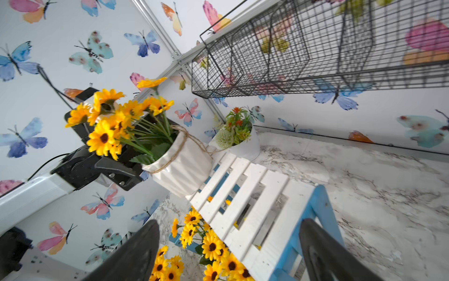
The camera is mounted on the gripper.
How far forward of the tool tip is the sunflower pot at (185,167), along the tool axis? Report lengths in centimetres. Roughly is fine.
Answer: Moving straight along its axis, the tool tip reaches the level of the sunflower pot at (185,167) after 13 centimeters.
how far do I still have to push forward to be even with the shelves at (245,206)
Report lengths in centimetres. Roughly is fine.
Answer: Along the tool axis, the shelves at (245,206) sits beyond the tool tip by 8 centimeters.
Side offset from my fingertips to the sunflower pot at (185,167)? Report lengths in centimetres. Roughly is fine.
Answer: With respect to the gripper tips, the lateral displacement of the sunflower pot at (185,167) is 6 centimeters to the left.
need to line the fingers up with the shelves at (245,206), which way, left or right?
Answer: In this image, the shelves at (245,206) sits on the gripper's right.
